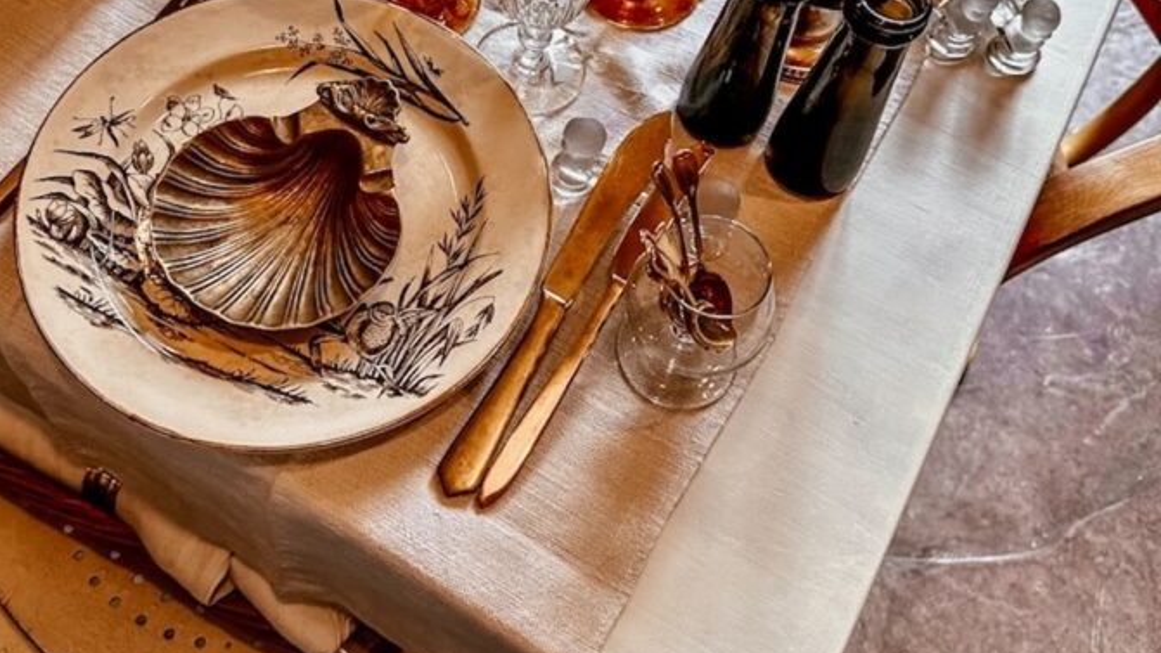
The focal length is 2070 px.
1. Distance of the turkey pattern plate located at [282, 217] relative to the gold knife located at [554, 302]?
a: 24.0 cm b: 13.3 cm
b
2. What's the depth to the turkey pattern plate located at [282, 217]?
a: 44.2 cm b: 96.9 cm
b
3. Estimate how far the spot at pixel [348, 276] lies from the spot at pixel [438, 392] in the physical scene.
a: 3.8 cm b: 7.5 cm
b
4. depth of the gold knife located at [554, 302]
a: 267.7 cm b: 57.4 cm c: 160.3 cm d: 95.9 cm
d
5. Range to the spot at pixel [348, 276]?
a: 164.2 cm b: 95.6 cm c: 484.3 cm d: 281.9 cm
b
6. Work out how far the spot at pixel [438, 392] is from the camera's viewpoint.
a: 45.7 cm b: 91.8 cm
b
